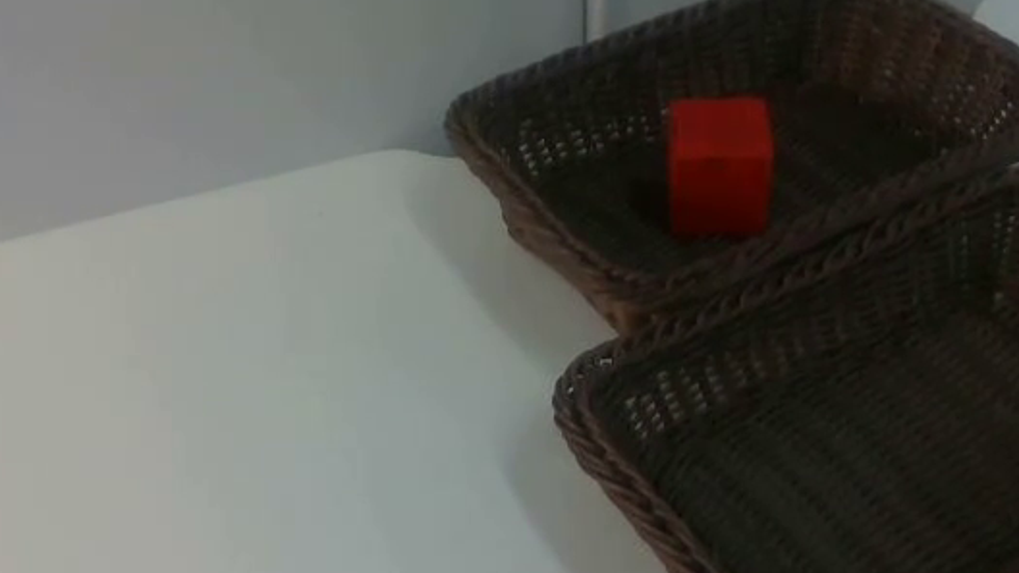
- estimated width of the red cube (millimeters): 50
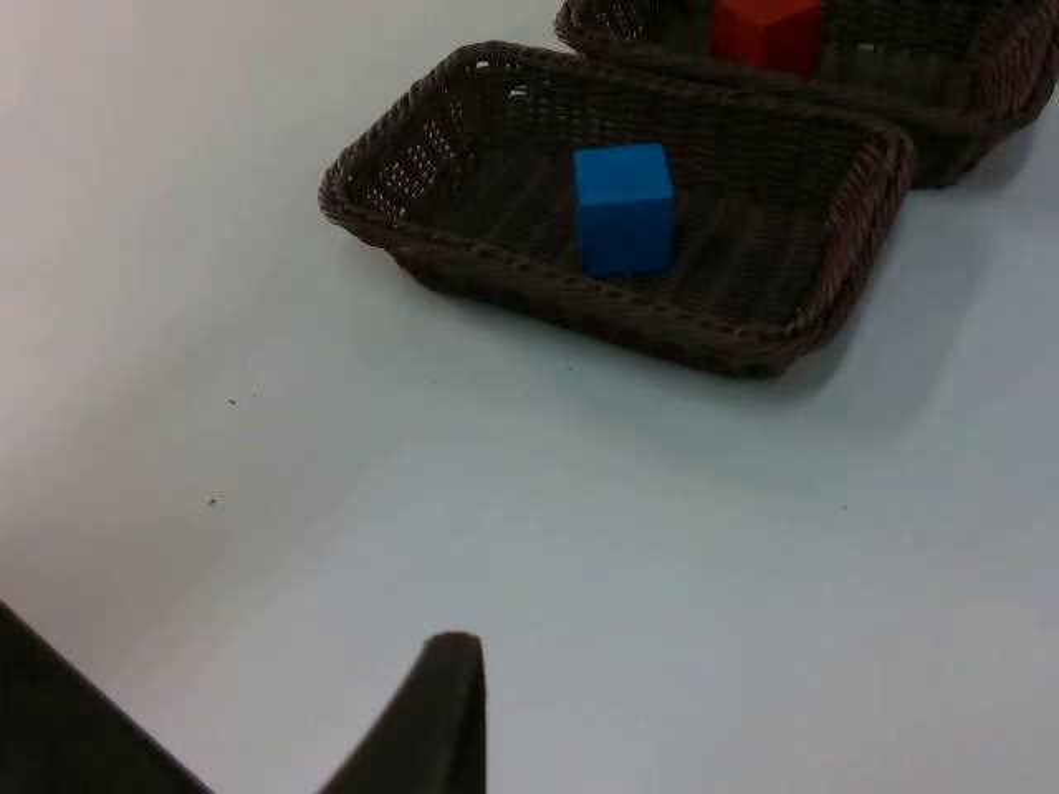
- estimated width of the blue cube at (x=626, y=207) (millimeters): 51
